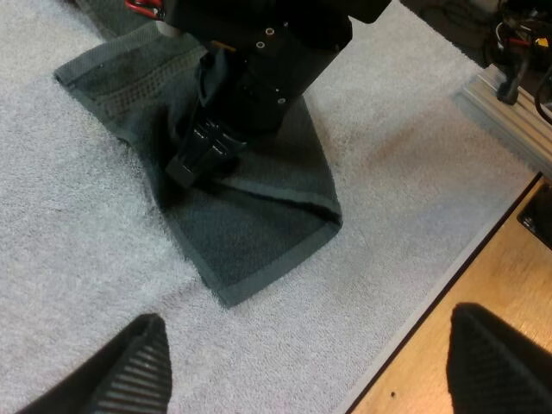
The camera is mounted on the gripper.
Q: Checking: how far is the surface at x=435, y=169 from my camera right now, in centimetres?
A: The camera is 53 cm from the surface at x=435, y=169.
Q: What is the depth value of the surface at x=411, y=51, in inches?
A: Somewhere near 25 in.
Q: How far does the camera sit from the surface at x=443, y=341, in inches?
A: Looks like 17 in.
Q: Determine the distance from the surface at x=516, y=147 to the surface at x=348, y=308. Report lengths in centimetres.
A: 30 cm
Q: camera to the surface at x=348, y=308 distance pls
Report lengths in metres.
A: It's about 0.42 m away.
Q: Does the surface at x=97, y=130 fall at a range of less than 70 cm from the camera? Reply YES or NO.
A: YES
